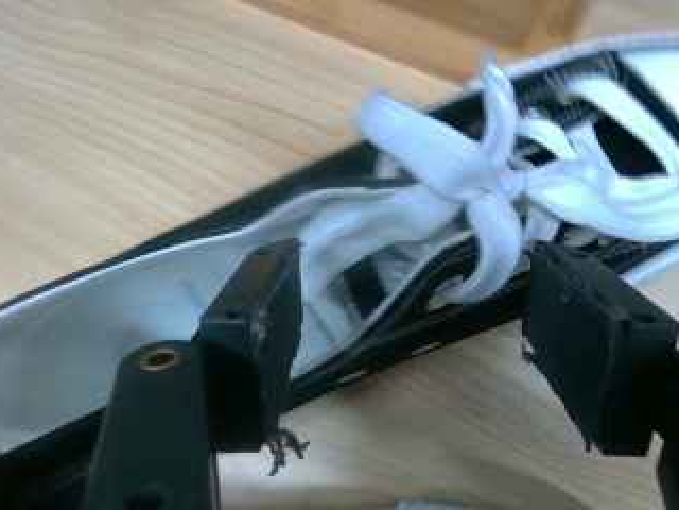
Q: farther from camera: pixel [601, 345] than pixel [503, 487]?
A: no
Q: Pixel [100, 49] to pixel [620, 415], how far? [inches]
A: about 10.3 in
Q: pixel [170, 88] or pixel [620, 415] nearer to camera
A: pixel [620, 415]
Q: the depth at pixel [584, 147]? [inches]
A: about 5.5 in
